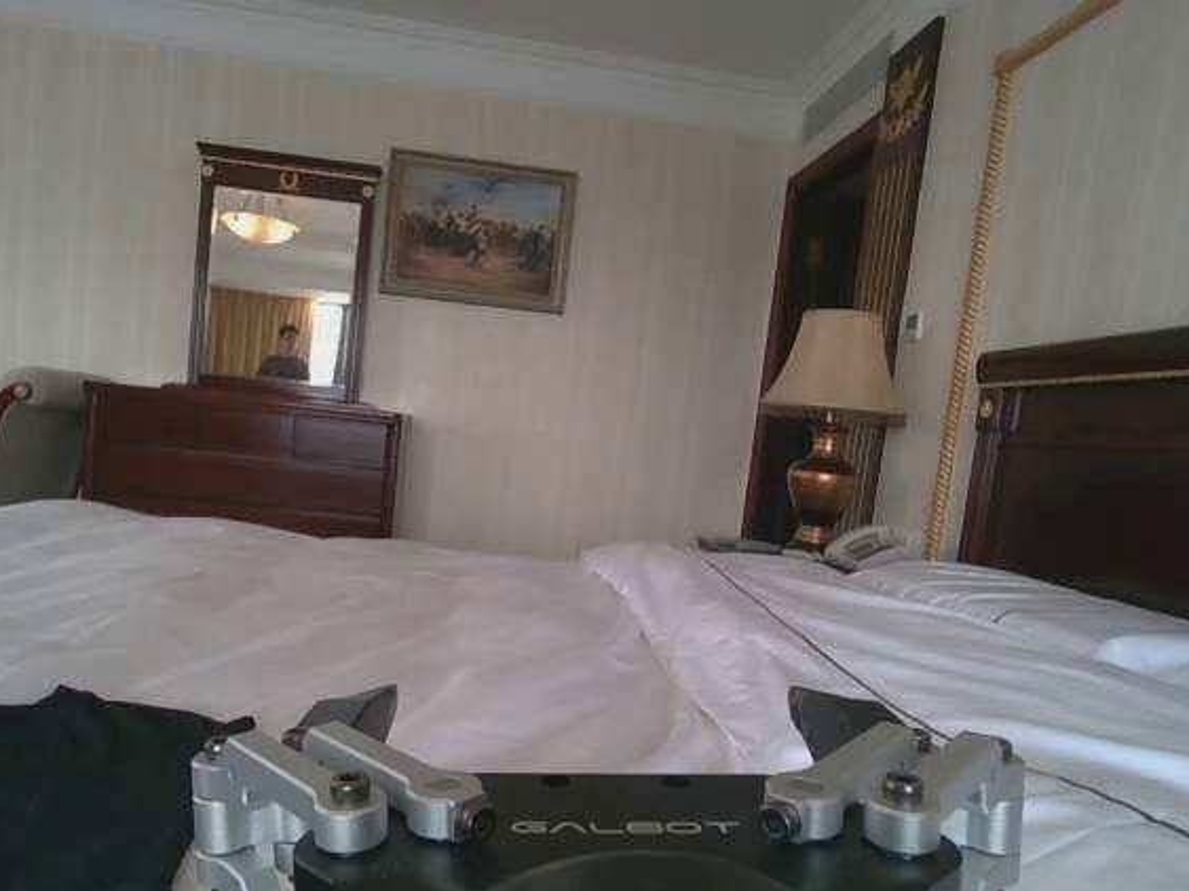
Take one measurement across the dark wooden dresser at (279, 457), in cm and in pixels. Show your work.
True size ~ 114.7 cm
Edges: (86, 440), (396, 468)
Apparent size = sqrt((396 - 86)**2 + (468 - 440)**2) = 311 px
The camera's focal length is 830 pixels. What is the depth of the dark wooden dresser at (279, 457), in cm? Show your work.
Distance from the camera = focal length * true size / apparent size = 830 * 114.7 / 311 = 306.1 cm
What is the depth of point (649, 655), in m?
1.042
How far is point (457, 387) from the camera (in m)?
3.673
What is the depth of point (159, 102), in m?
3.401
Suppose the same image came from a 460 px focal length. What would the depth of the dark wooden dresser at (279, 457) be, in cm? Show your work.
Distance from the camera = focal length * true size / apparent size = 460 * 114.7 / 311 = 169.7 cm
